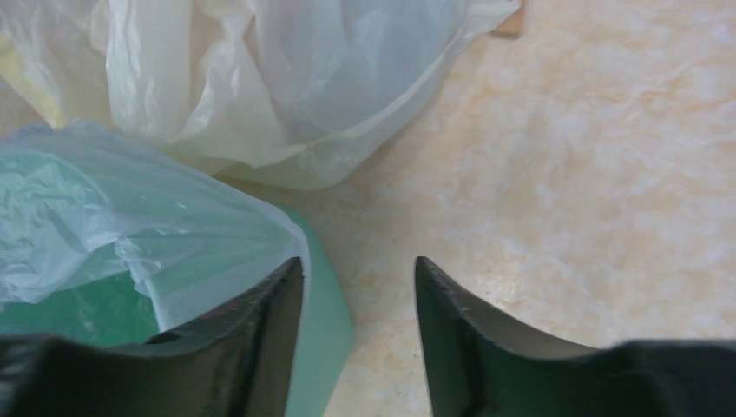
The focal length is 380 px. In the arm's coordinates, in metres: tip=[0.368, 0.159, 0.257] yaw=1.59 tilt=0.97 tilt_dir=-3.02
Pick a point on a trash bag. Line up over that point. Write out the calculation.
Trash bag: pixel (266, 87)
Where the gripper would land: (397, 253)
Error right in the image ≈ -0.085 m
Error up in the image ≈ 0.120 m
Image right, in the arm's axes = (cos(yaw), sin(yaw)) = (cos(1.59), sin(1.59)) = (-0.019, 1.000)
Image up, in the arm's axes = (-sin(yaw), cos(yaw)) = (-1.000, -0.019)
Move = error right × image right + error up × image up = -0.085 × (-0.019, 1.000) + 0.120 × (-1.000, -0.019) = (-0.118, -0.087) m
New position = tip + move = (0.368, 0.159) + (-0.118, -0.087) = (0.250, 0.072) m
Distance to move = √((-0.118)² + (-0.087)²) = 0.147 m
Lined up before the move (within 0.02 m)? 0.147 ≥ 0.02, so no
